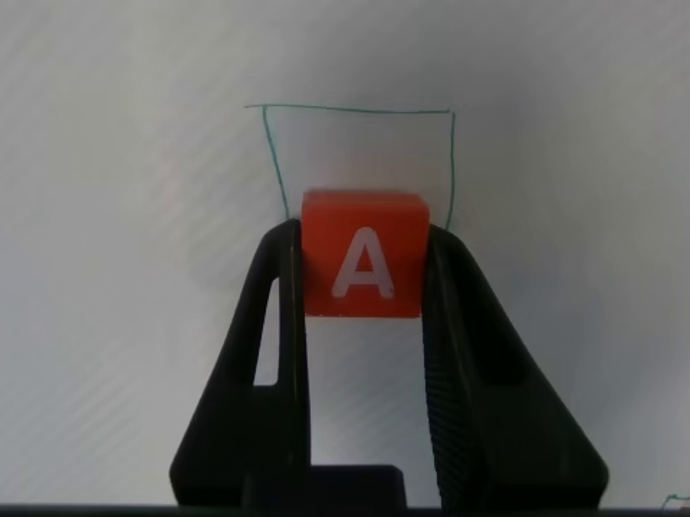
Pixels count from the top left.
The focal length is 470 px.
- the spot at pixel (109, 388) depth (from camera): 5.6 inches.
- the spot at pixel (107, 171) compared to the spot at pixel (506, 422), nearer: The spot at pixel (506, 422).
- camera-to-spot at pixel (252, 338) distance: 3.4 inches.
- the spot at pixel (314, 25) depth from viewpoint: 4.3 inches.
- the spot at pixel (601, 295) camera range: 5.5 inches.
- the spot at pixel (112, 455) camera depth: 5.9 inches.
